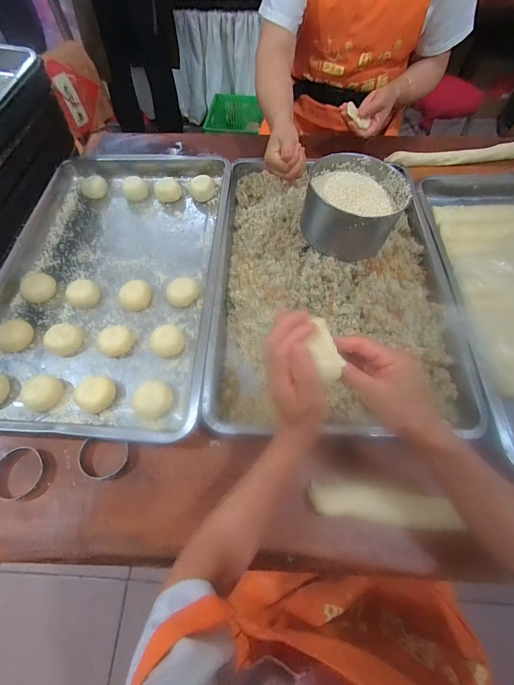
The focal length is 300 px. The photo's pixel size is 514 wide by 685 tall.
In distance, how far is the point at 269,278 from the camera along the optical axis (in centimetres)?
48.5

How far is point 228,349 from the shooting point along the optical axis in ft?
1.61

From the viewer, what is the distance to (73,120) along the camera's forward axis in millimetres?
1451

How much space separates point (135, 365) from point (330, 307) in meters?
0.32

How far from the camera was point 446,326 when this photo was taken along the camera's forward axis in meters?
0.47

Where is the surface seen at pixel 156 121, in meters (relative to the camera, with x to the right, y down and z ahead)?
(-0.556, -1.220, 1.651)

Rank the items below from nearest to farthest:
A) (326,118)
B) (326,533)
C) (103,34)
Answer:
1. (326,533)
2. (326,118)
3. (103,34)

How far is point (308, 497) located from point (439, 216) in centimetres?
58.9

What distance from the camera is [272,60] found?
0.61 meters

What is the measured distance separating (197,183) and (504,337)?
629mm

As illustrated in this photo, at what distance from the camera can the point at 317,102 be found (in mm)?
776

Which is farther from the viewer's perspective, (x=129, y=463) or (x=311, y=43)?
(x=311, y=43)

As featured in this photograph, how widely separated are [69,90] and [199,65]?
2.303ft

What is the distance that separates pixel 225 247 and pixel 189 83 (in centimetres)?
178.5

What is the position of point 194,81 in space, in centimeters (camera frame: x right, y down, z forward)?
(-35.7, -148.2, 170.0)

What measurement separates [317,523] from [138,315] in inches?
16.84

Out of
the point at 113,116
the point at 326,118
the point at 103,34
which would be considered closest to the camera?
the point at 326,118

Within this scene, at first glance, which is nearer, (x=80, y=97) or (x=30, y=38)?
(x=80, y=97)

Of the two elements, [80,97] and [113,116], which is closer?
[80,97]

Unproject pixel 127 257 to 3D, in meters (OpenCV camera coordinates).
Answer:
(-0.261, -0.172, 0.601)

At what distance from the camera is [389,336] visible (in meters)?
0.43

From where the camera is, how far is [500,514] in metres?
0.28

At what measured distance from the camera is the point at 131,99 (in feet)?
5.11
